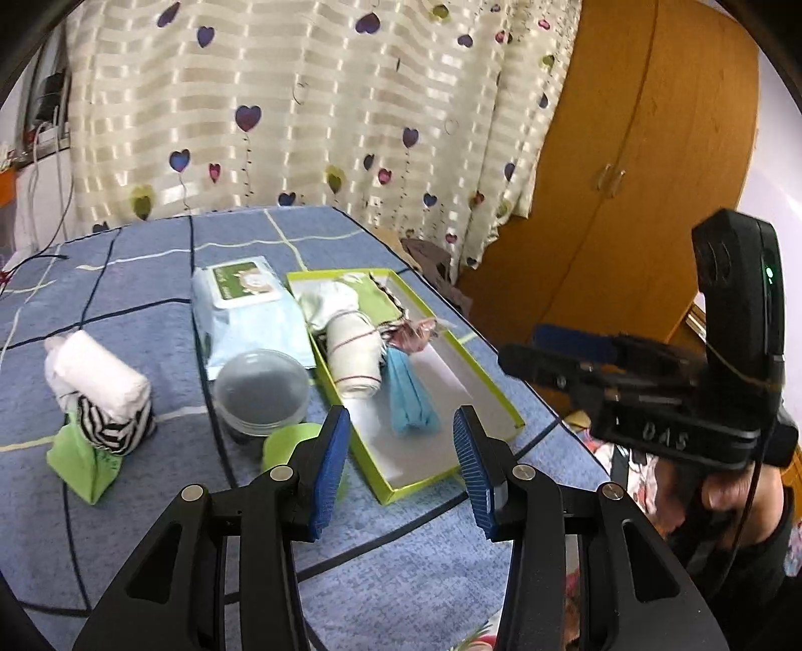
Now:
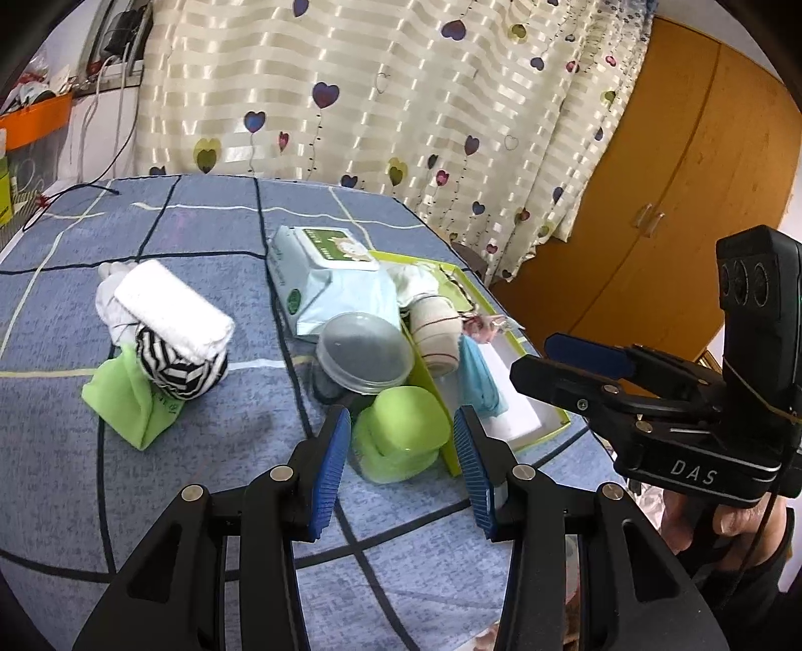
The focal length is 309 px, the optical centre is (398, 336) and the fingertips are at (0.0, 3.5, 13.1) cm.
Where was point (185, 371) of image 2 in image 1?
[116, 430]
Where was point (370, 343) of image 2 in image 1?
[263, 383]
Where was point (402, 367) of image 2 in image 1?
[296, 403]
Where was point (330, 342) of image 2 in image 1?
[222, 389]
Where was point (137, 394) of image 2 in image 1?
[83, 456]
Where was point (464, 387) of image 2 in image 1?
[389, 408]
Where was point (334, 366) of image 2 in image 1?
[228, 414]
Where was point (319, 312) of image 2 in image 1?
[223, 355]
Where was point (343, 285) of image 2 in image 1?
[242, 323]
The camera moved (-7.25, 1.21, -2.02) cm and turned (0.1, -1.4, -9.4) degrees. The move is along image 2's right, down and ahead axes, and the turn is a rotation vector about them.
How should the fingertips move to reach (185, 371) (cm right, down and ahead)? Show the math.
In image 1: (116, 430)
Lens distortion: too large to triangulate
Depth ≈ 17.6 cm
Right of the camera ≈ -14.8 cm
Down from the camera ≈ 2.4 cm
Offset = (right, down, depth) − fingertips = (-14.8, 2.4, 17.6) − (0.0, 3.5, 13.1) = (-14.8, -1.1, 4.5) cm
Would closing now pinch that exact spot? no
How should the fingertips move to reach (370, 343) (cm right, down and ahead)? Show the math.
In image 1: (263, 383)
Lens distortion: too large to triangulate
Depth ≈ 22.5 cm
Right of the camera = (x − centre x) × depth / focal length = (370 − 398) × 22.5 / 309 = -2.0 cm
Down from the camera = (y − centre y) × depth / focal length = (343 − 336) × 22.5 / 309 = 0.5 cm
Offset = (right, down, depth) − fingertips = (-2.0, 0.5, 22.5) − (0.0, 3.5, 13.1) = (-2.0, -3.0, 9.4) cm
Would closing now pinch that exact spot? no
